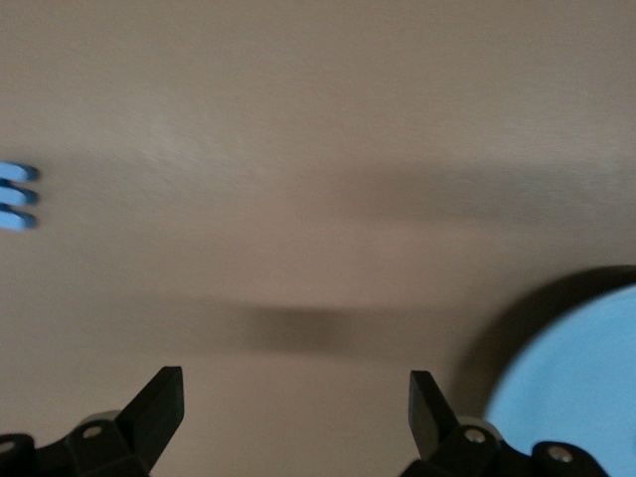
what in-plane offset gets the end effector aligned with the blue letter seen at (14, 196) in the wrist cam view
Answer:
16.0 cm left; 8.4 cm up
